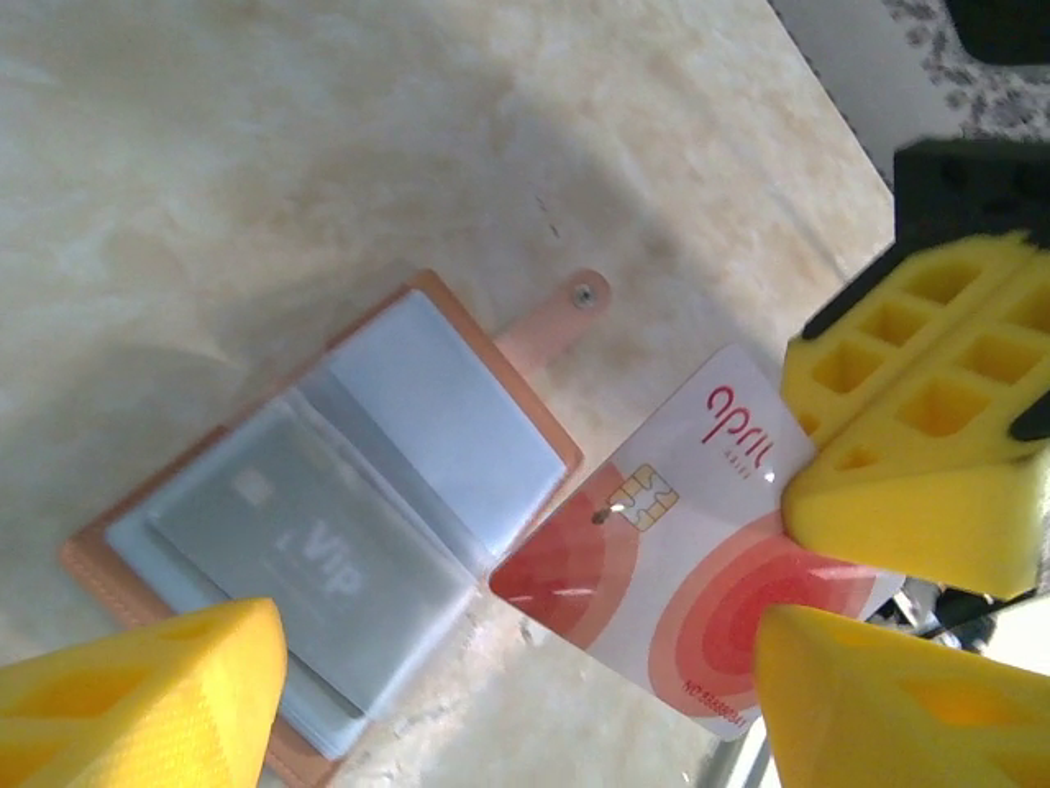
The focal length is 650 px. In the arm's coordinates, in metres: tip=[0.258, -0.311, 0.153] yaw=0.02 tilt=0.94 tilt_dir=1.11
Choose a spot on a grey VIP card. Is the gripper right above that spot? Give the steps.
Grey VIP card: at (312, 550)
Where the gripper would land: (294, 629)
Offset right in the picture ≈ 0.002 m
Offset up in the picture ≈ 0.024 m
Picture right, in the arm's axes = (cos(yaw), sin(yaw)) = (cos(0.02), sin(0.02)) = (1.000, 0.020)
Picture up, in the arm's axes = (-sin(yaw), cos(yaw)) = (-0.020, 1.000)
Move = offset right * picture right + offset up * picture up = 0.002 * (1.000, 0.020) + 0.024 * (-0.020, 1.000) = (0.002, 0.024) m
Target = tip + move = (0.258, -0.311) + (0.002, 0.024) = (0.260, -0.287) m
Length of the move = sqrt(0.002^2 + 0.024^2) = 0.024 m
Lined up (within 0.02 m)? 0.024 >= 0.02, so no
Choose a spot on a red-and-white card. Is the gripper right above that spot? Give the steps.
Red-and-white card: at (698, 567)
Where the gripper would land: (294, 629)
Offset right in the picture ≈ 0.035 m
Offset up in the picture ≈ 0.011 m
Picture right, in the arm's axes = (cos(yaw), sin(yaw)) = (cos(0.02), sin(0.02)) = (1.000, 0.020)
Picture up, in the arm's axes = (-sin(yaw), cos(yaw)) = (-0.020, 1.000)
Move = offset right * picture right + offset up * picture up = 0.035 * (1.000, 0.020) + 0.011 * (-0.020, 1.000) = (0.035, 0.012) m
Target = tip + move = (0.258, -0.311) + (0.035, 0.012) = (0.293, -0.299) m
Length of the move = sqrt(0.035^2 + 0.012^2) = 0.037 m
Lined up (within 0.02 m)? 0.037 >= 0.02, so no
